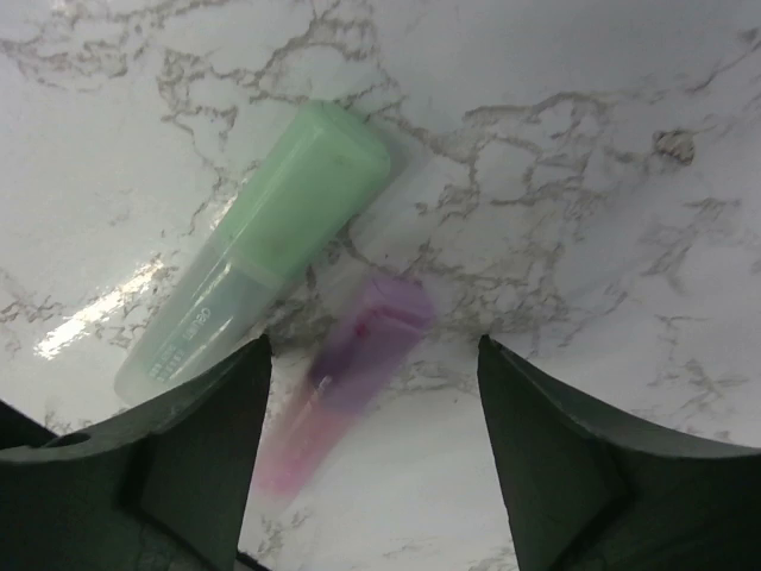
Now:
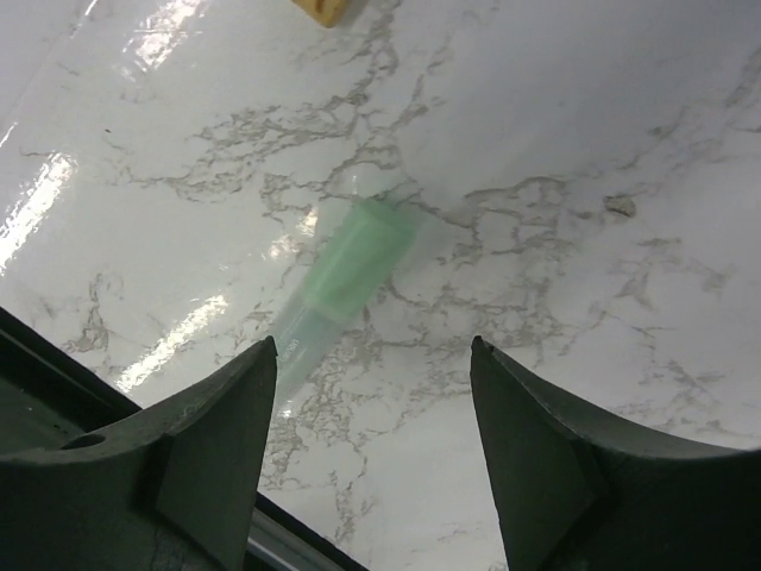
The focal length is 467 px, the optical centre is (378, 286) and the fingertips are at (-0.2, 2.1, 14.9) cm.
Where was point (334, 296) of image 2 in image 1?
[268, 252]
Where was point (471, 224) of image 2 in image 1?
[469, 157]
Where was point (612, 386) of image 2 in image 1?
[617, 386]
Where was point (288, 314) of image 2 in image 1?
[199, 273]
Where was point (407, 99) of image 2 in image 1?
out of view
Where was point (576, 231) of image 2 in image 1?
[609, 179]
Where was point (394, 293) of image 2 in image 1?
[351, 251]
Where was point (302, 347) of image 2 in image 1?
[217, 321]
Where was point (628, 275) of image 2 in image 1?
[664, 246]
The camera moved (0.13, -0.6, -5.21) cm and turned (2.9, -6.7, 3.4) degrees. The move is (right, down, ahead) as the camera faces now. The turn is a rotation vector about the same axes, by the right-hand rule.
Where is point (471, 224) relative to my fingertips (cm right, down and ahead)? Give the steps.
Match in image 1: (469, 157)
Lens distortion: small
With the camera's turn undone = (469, 157) rotated by (-2.9, 6.7, -3.4) degrees = (518, 172)
Shift in y = 172 − 224 = -52 px
Pixels from centre = 172 − 286 = -114 px
Depth = (focal length × move down − pixels from centre × move ahead) / shift = (467 × (-0.6) − (-114) × (-5.21)) / (-52) = (-280.2 − 593.94) / (-52) = -874.14 / (-52) = 16.8 cm
Right of the camera = (x − centre x) × depth / focal length = (471 − 378) × 16.8 / 467 = 3.3 cm
Down from the camera = (y − centre y) × depth / focal length = (224 − 286) × 16.8 / 467 = -2.2 cm
Offset = (right, down, depth) − fingertips = (3.3, -2.2, 16.8) − (-0.2, 2.1, 14.9) = (3.5, -4.3, 1.9) cm
Between the fingers? no
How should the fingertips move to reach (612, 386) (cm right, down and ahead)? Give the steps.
Match in image 1: (617, 386)
Lens distortion: small
With the camera's turn undone = (617, 386) rotated by (-2.9, 6.7, -3.4) degrees = (701, 402)
Shift in x = 701 − 612 = 89 px
Pixels from centre = 701 − 378 = 323 px
Depth = (focal length × move right − pixels from centre × move ahead) / shift = (467 × 0.13 − 323 × (-5.21)) / 89 = (60.71 − (-1682.83)) / 89 = 1743.54 / 89 = 19.6 cm
Right of the camera ≈ 10.0 cm
Down from the camera ≈ 4.2 cm
Offset = (right, down, depth) − fingertips = (10.0, 4.2, 19.6) − (-0.2, 2.1, 14.9) = (10.2, 2.1, 4.7) cm
Between the fingers? no
